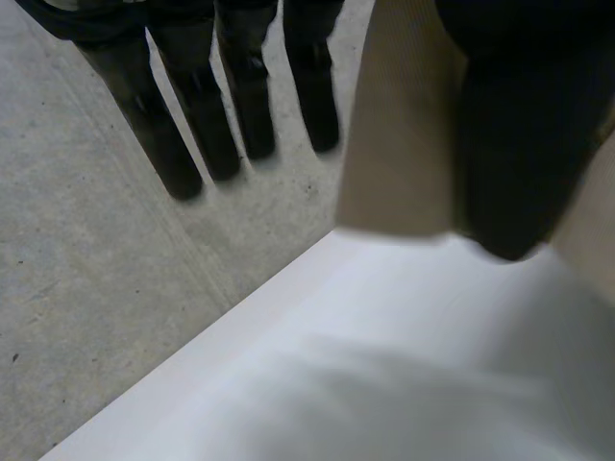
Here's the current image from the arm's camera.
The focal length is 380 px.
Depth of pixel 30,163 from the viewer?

approx. 41.4 cm

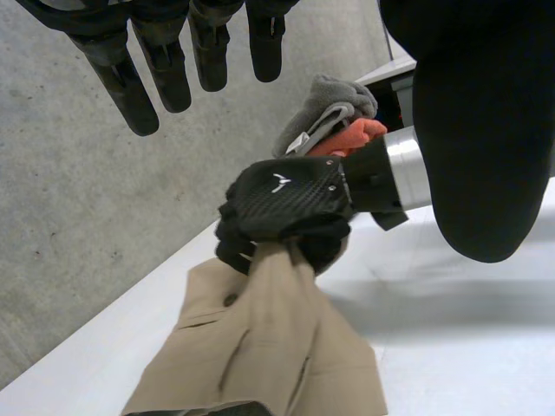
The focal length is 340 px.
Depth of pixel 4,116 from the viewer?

approx. 54.9 cm

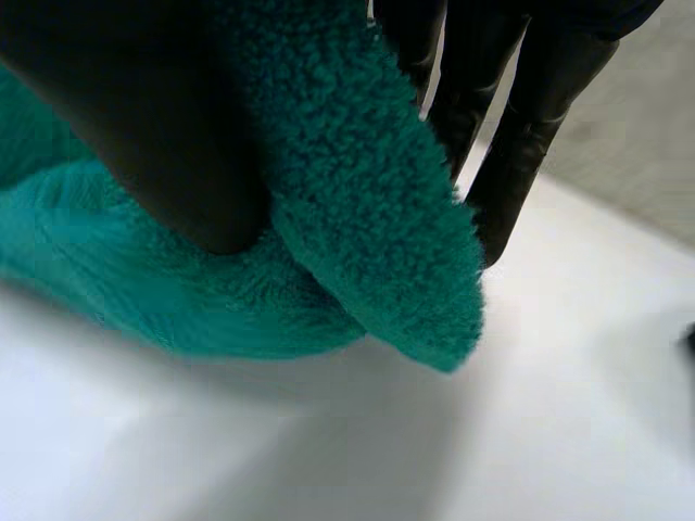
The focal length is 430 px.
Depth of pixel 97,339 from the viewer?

approx. 15.2 cm

